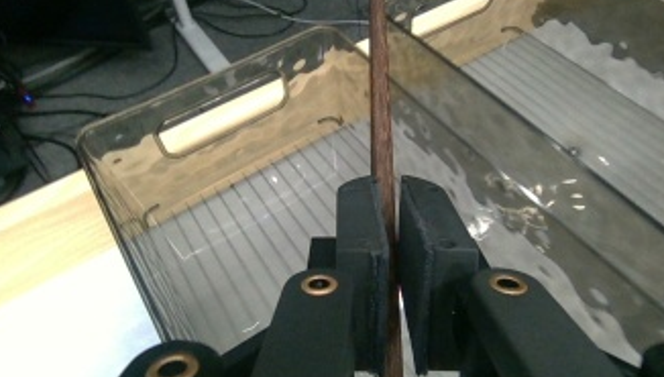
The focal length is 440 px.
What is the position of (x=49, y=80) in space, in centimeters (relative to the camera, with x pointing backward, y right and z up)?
(-146.8, -92.3, 35.4)

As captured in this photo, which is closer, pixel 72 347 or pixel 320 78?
pixel 72 347

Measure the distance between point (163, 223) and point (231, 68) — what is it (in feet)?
0.352

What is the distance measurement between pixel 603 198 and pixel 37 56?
1.745 m

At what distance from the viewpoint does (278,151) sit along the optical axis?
30.9 centimetres

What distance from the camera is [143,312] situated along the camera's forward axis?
25.2cm

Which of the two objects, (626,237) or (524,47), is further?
(524,47)

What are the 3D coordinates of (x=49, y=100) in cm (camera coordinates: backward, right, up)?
(-143.4, -90.1, 28.1)

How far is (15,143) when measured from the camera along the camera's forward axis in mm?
1284

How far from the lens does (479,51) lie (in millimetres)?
359

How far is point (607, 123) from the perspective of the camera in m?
0.305

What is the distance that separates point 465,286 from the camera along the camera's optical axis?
73 millimetres

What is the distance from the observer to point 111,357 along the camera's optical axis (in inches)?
9.40

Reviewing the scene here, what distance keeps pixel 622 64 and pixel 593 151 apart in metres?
0.087

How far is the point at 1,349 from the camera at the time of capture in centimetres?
24.6

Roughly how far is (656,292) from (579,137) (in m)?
0.142

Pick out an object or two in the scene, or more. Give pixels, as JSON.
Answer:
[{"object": "brown chopstick", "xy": [381, 115]}]

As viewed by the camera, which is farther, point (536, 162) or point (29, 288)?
point (29, 288)
